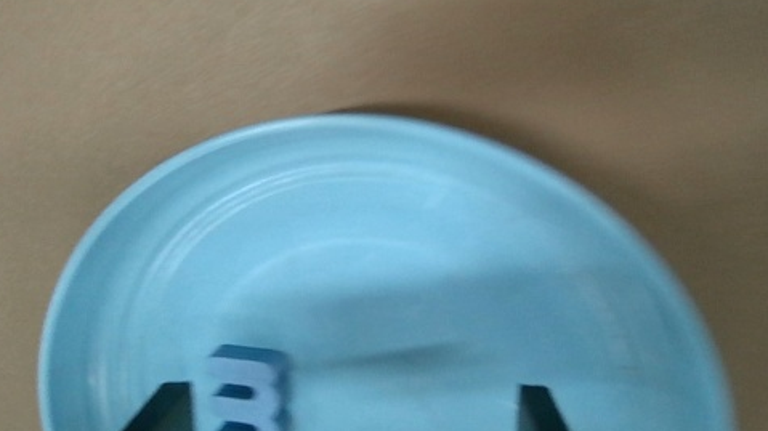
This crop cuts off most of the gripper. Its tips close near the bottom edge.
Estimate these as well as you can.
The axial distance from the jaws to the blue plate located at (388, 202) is 2 centimeters.
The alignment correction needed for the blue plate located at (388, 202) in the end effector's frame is 1 centimeter right and 6 centimeters up.
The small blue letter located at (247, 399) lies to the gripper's left.
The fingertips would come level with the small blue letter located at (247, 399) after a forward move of 3 centimeters.
